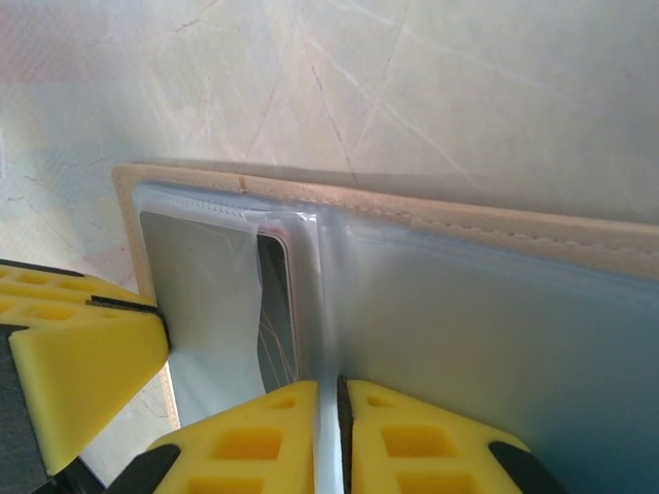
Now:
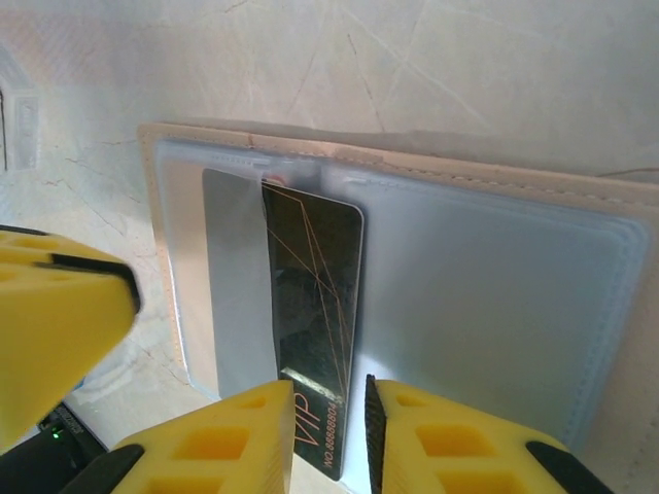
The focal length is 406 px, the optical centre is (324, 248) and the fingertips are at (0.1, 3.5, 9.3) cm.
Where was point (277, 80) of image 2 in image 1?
[236, 112]
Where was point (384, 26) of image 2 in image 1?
[353, 59]
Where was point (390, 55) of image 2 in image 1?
[361, 93]
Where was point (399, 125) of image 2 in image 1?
[372, 173]
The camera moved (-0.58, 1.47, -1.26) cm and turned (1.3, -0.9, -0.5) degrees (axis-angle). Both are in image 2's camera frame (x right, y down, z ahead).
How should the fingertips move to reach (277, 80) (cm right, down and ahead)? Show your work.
Same point in image 1: (236, 112)
Lens distortion: small
Without the rotation = (236, 112) rotated by (-1.3, 0.9, 0.5) degrees = (244, 122)
Parallax in y = 122 − 80 = 42 px
Pixels from centre = 122 − 248 = -126 px
Depth = (focal length × move down − pixels from centre × move ahead) / parallax = (406 × 1.47 − (-126) × (-1.26)) / 42 = (596.82 − 158.76) / 42 = 438.06 / 42 = 10.4 cm
Right of the camera = (x − centre x) × depth / focal length = (277 − 324) × 10.4 / 406 = -1.2 cm
Down from the camera = (y − centre y) × depth / focal length = (80 − 248) × 10.4 / 406 = -4.3 cm
Offset = (right, down, depth) − fingertips = (-1.2, -4.3, 10.4) − (0.1, 3.5, 9.3) = (-1.3, -7.8, 1.1) cm
Would the fingertips close on that exact spot? no
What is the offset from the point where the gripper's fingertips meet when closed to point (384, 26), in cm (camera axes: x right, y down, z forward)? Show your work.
Same point in image 1: (353, 59)
Lens distortion: small
Without the rotation = (353, 59) rotated by (-1.3, 0.9, 0.5) degrees = (361, 70)
Parallax in y = 70 − 26 = 44 px
Pixels from centre = 70 − 248 = -178 px
Depth = (focal length × move down − pixels from centre × move ahead) / parallax = (406 × 1.47 − (-178) × (-1.26)) / 44 = (596.82 − 224.28) / 44 = 372.54 / 44 = 8.5 cm
Right of the camera = (x − centre x) × depth / focal length = (384 − 324) × 8.5 / 406 = 1.3 cm
Down from the camera = (y − centre y) × depth / focal length = (26 − 248) × 8.5 / 406 = -4.6 cm
Offset = (right, down, depth) − fingertips = (1.3, -4.6, 8.5) − (0.1, 3.5, 9.3) = (1.2, -8.1, -0.8) cm
Would the fingertips close on that exact spot? no
